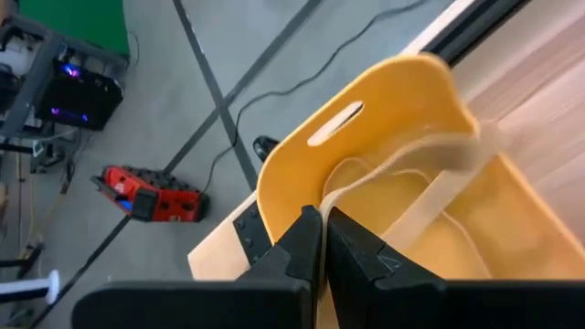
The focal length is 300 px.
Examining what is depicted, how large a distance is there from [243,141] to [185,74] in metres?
0.79

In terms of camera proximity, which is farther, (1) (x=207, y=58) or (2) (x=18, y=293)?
(2) (x=18, y=293)

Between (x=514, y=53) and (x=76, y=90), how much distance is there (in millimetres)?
2915

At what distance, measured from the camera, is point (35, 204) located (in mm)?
3441

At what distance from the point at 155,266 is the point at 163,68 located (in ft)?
4.54

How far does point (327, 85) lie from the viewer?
1290mm

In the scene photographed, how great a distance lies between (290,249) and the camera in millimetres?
71

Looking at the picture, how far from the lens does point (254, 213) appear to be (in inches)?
11.03

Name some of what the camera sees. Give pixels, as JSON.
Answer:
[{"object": "tan rubber band", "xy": [439, 178]}]

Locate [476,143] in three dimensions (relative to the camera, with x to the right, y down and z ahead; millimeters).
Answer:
(105, -13, 170)

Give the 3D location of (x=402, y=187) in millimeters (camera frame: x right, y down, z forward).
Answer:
(79, 15, 219)

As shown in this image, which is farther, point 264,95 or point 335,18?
point 264,95

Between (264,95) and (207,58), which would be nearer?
(264,95)

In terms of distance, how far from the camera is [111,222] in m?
2.30

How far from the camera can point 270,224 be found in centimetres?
20.0

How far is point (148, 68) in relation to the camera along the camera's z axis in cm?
229.9

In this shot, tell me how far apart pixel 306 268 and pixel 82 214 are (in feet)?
10.72

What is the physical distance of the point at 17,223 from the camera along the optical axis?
364.9cm
